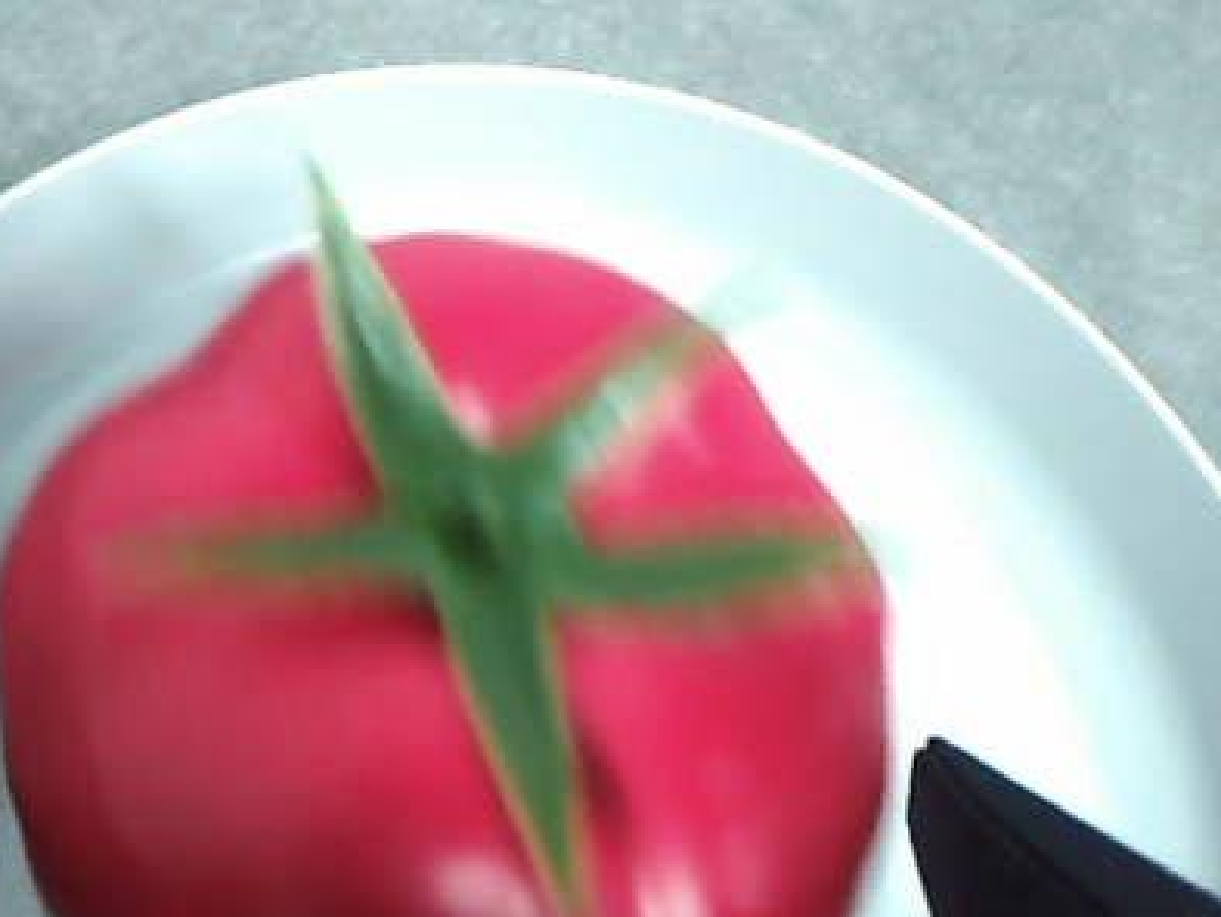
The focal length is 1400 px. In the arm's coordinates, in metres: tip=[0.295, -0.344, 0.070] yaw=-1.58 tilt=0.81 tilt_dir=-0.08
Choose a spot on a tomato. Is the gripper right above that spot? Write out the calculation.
Tomato: pixel (450, 695)
Where the gripper would land: (468, 785)
Gap right in the image ≈ -0.003 m
Gap up in the image ≈ 0.001 m
Image right, in the arm's axes = (cos(yaw), sin(yaw)) = (cos(-1.58), sin(-1.58)) = (-0.009, -1.000)
Image up, in the arm's axes = (-sin(yaw), cos(yaw)) = (1.000, -0.009)
Move = gap right × image right + gap up × image up = -0.003 × (-0.009, -1.000) + 0.001 × (1.000, -0.009) = (0.001, 0.003) m
New position = tip + move = (0.295, -0.344) + (0.001, 0.003) = (0.296, -0.341) m
Length of the move = √(0.001² + 0.003²) = 0.003 m
Lined up (within 0.02 m)? 0.003 < 0.02, so yes
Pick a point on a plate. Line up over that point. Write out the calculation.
Plate: pixel (1055, 416)
Where the gripper would land: (468, 785)
Gap right in the image ≈ 0.077 m
Gap up in the image ≈ 0.054 m
Image right, in the arm's axes = (cos(yaw), sin(yaw)) = (cos(-1.58), sin(-1.58)) = (-0.009, -1.000)
Image up, in the arm's axes = (-sin(yaw), cos(yaw)) = (1.000, -0.009)
Move = gap right × image right + gap up × image up = 0.077 × (-0.009, -1.000) + 0.054 × (1.000, -0.009) = (0.053, -0.077) m
New position = tip + move = (0.295, -0.344) + (0.053, -0.077) = (0.348, -0.421) m
Length of the move = √(0.053² + (-0.077)²) = 0.093 m
Lined up already (within 0.02 m)? 0.093 ≥ 0.02, so no
